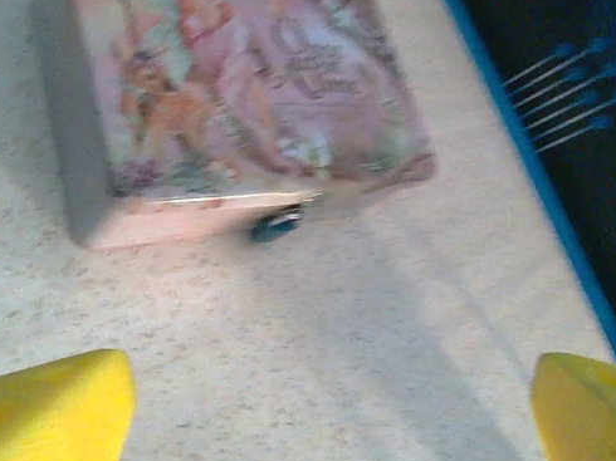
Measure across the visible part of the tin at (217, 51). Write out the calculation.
Physical span ≈ 24.9 cm
Edges: (45, 79), (382, 26)
Apparent span = sqrt((382 - 45)^2 + (79 - 26)^2) = 341 px
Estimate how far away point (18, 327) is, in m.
0.245
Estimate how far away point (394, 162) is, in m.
0.344
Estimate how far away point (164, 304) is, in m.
0.295
